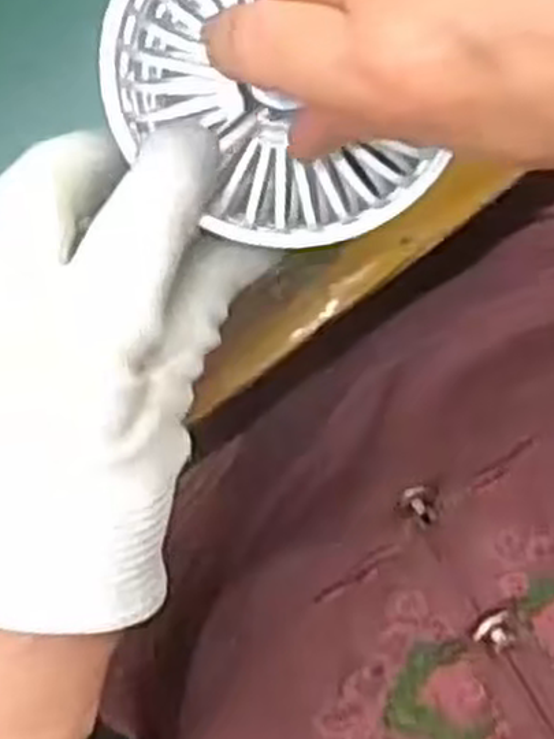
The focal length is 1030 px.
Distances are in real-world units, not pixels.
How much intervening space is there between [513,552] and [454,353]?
0.12 metres

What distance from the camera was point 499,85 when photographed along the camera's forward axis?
187 mm

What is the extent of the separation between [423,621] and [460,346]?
0.451ft

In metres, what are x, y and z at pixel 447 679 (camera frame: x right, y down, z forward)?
(0.040, 0.072, 0.270)

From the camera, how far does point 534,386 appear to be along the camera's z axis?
335mm

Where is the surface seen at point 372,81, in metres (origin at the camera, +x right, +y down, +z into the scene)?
(0.018, -0.055, 0.192)

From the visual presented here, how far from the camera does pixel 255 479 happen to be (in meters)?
0.41

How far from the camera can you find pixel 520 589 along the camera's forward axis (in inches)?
10.82

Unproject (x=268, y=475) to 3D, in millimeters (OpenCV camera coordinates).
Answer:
(-4, 38, 410)

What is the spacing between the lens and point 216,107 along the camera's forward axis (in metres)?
0.27

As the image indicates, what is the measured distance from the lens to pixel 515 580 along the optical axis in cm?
27.6

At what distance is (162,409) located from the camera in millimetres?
230

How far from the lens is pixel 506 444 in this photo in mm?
316

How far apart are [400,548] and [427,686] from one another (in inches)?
1.79

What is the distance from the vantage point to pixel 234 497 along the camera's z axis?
413mm
